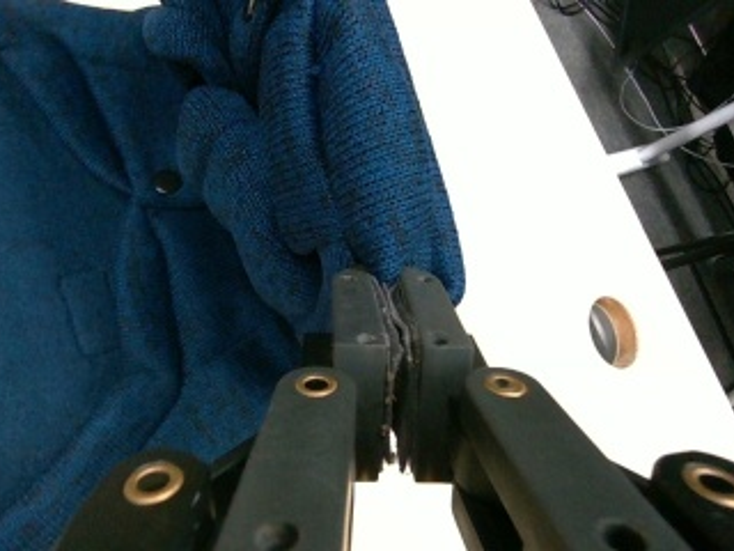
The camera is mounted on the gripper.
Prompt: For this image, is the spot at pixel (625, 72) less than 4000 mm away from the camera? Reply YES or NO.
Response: YES.

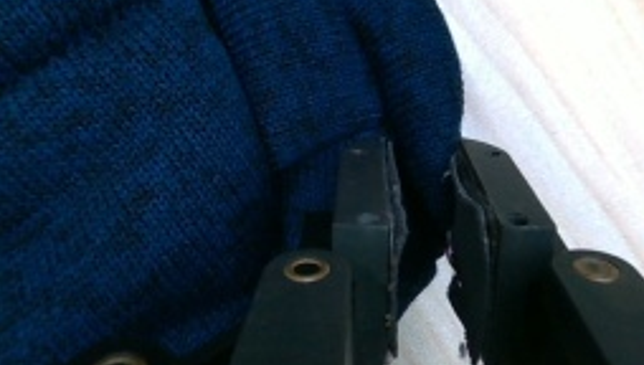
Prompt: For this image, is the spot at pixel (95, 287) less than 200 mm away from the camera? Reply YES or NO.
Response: YES.

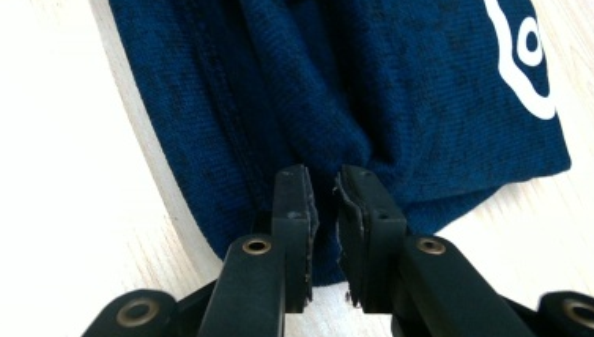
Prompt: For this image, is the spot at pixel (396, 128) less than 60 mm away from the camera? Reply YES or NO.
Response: NO.

